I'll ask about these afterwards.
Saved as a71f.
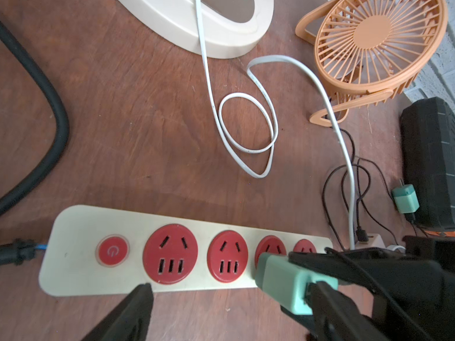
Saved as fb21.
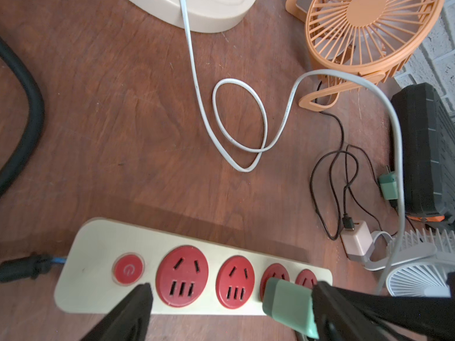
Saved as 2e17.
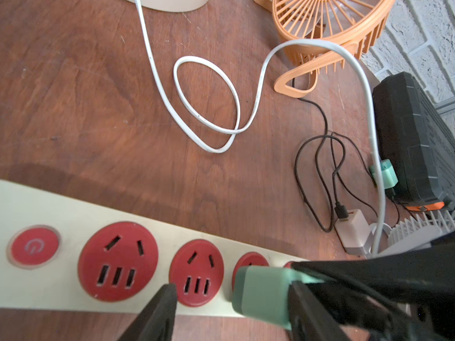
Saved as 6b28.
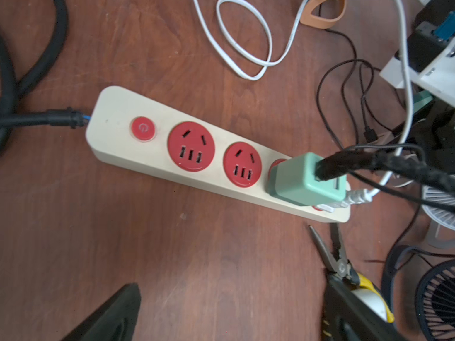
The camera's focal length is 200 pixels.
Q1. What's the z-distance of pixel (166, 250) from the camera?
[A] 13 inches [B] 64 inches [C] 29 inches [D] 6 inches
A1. [D]

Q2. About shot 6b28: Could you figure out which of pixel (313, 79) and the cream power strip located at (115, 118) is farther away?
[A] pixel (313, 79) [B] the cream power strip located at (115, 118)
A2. [A]

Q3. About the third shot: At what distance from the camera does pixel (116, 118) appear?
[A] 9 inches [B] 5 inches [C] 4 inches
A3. [B]

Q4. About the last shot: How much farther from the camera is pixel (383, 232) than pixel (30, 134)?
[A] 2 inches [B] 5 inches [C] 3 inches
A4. [B]

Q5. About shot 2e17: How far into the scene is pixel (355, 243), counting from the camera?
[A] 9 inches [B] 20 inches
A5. [A]

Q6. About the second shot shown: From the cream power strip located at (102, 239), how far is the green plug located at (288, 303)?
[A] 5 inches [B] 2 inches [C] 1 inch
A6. [A]

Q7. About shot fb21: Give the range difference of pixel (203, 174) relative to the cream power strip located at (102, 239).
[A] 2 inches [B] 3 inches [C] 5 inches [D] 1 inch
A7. [B]

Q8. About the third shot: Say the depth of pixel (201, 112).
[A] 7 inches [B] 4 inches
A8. [A]

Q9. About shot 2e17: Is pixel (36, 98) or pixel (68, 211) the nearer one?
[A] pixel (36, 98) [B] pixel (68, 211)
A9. [B]

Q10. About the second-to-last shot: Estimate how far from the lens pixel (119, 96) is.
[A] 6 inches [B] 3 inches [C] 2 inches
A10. [A]

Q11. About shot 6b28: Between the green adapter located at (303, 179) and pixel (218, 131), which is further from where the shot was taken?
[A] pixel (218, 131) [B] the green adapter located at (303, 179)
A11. [A]

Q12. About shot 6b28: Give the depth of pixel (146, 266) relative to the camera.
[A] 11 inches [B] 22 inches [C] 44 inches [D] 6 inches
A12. [D]

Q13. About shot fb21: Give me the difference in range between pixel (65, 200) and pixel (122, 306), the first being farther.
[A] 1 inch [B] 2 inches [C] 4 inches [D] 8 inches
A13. [B]

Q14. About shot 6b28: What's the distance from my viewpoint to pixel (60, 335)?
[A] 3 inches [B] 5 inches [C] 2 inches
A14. [B]

